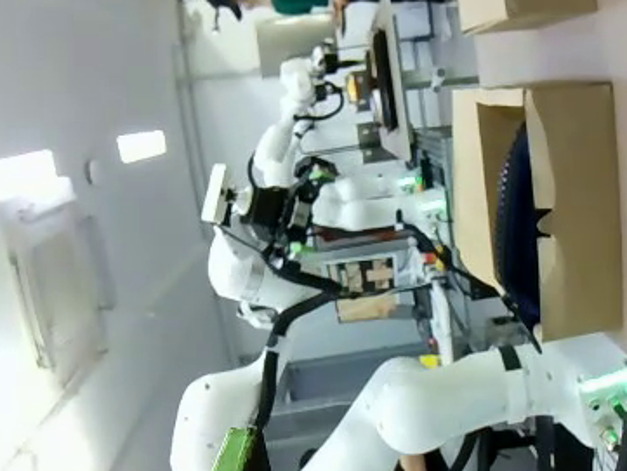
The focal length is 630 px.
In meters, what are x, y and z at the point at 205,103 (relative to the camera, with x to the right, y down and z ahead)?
(-1.031, -1.241, 5.840)

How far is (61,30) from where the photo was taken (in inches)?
128.94

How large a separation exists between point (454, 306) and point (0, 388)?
1.901 m

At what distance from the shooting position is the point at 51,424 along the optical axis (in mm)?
2596

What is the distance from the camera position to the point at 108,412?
3190 millimetres

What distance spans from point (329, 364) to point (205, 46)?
314.9 centimetres

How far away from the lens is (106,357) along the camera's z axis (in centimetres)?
333.0

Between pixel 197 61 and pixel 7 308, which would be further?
pixel 197 61

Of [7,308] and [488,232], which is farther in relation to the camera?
[7,308]

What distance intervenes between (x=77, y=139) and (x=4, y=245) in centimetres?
104.6

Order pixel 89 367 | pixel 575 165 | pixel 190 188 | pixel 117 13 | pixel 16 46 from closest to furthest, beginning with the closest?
pixel 575 165
pixel 16 46
pixel 89 367
pixel 117 13
pixel 190 188

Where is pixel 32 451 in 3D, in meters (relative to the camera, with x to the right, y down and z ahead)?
(-1.214, 0.875, 2.389)

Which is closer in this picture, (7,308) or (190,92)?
(7,308)

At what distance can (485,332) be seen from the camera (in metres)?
2.632

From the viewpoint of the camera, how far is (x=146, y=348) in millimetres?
3916

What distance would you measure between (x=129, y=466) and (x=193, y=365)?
1530 mm

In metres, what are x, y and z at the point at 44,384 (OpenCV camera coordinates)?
(-1.228, 0.645, 2.623)

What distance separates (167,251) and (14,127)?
2089mm

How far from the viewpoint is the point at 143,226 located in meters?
4.240

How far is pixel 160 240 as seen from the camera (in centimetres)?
456.6

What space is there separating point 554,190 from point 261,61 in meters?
5.548

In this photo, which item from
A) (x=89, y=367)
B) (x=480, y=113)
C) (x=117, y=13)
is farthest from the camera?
(x=117, y=13)

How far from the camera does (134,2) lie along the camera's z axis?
452.3cm
